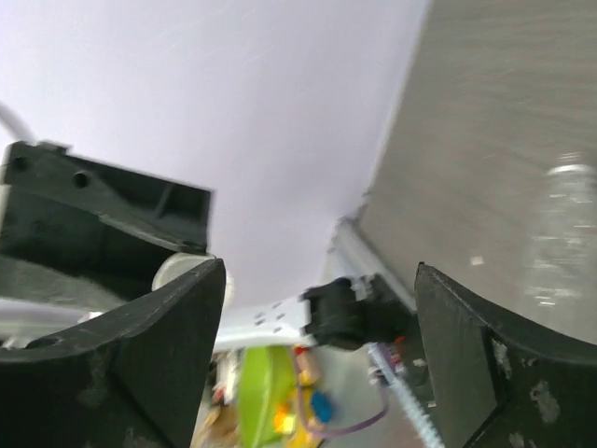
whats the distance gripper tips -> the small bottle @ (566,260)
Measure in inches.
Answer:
Roughly 12.5 in.
